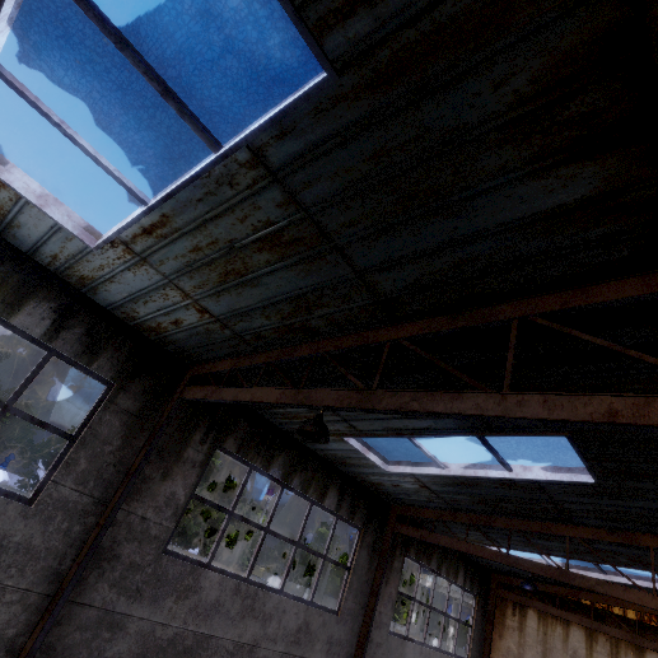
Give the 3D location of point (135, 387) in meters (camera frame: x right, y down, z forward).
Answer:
(-3.54, 1.04, 7.46)

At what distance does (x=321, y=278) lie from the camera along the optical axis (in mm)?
4914

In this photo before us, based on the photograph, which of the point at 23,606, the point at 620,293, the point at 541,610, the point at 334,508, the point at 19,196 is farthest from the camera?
the point at 541,610

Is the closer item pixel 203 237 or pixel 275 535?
pixel 203 237

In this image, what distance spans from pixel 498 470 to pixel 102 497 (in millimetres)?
7450

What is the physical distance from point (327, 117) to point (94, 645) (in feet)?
27.8

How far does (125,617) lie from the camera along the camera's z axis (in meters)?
7.11

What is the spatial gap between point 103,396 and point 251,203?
4.93 metres

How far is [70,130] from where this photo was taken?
4173 millimetres

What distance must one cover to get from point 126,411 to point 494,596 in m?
16.6

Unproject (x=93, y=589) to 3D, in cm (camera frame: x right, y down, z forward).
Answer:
(-380, 418, 679)

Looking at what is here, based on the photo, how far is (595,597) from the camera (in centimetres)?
1511

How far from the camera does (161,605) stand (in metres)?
7.56

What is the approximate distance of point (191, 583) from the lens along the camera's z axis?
800cm

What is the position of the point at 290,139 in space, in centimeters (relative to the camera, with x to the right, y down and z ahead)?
(-34, -168, 348)

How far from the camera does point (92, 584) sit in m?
6.78

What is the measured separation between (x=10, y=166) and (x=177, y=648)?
8.40 meters

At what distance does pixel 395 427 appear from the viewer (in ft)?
26.2

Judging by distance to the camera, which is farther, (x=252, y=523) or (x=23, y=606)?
(x=252, y=523)

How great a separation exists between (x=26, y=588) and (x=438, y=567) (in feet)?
40.6

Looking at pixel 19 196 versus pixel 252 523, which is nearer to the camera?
pixel 19 196

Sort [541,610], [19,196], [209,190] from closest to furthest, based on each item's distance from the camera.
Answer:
1. [209,190]
2. [19,196]
3. [541,610]

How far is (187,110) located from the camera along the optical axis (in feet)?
11.9
